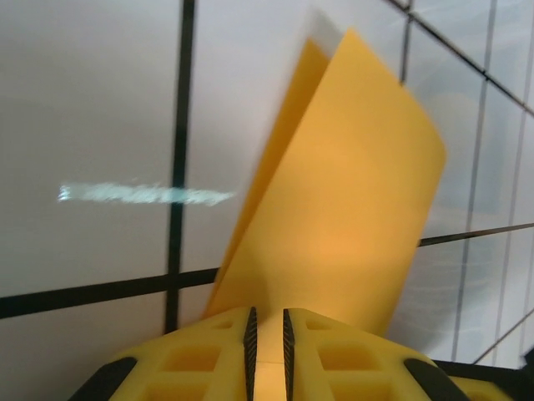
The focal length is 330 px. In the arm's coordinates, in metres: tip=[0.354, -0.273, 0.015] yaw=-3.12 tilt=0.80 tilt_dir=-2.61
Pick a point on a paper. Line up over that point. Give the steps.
Paper: at (351, 209)
Spot straight below the gripper: (257, 316)
Offset right in the image ~ 0.045 m
Offset up in the image ~ 0.029 m
Image right, in the arm's axes = (cos(yaw), sin(yaw)) = (cos(-3.12), sin(-3.12)) = (-1.000, -0.022)
Image up, in the arm's axes = (-sin(yaw), cos(yaw)) = (0.022, -1.000)
Move = offset right * image right + offset up * image up = 0.045 * (-1.000, -0.022) + 0.029 * (0.022, -1.000) = (-0.044, -0.030) m
Goal = tip + move = (0.354, -0.273) + (-0.044, -0.030) = (0.310, -0.303) m
Length of the move = sqrt((-0.044)**2 + (-0.030)**2) = 0.053 m
Lined up already (within 0.02 m)? 0.053 >= 0.02, so no
